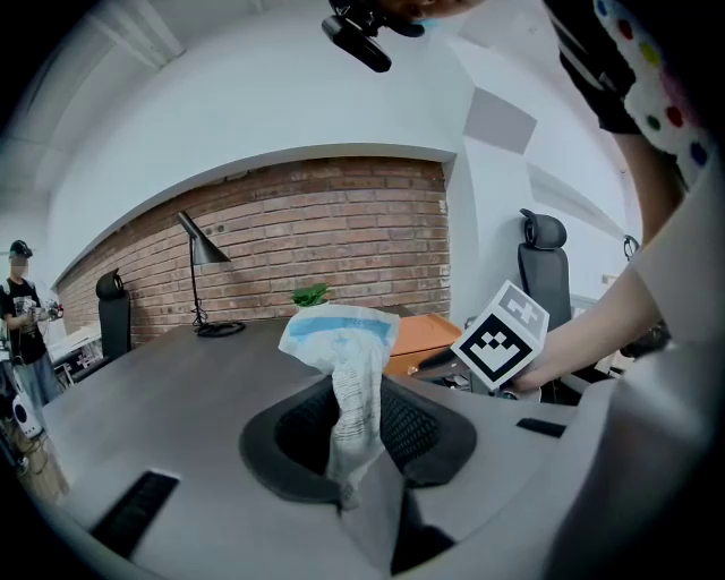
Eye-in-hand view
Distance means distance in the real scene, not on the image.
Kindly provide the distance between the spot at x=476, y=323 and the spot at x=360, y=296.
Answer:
634 mm
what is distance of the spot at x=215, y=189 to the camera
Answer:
614 mm
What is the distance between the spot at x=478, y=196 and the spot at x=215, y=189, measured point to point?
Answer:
1190 mm
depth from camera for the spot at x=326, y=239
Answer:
723 mm
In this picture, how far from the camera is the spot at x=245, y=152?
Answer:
487 mm
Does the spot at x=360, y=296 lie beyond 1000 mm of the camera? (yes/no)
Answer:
No
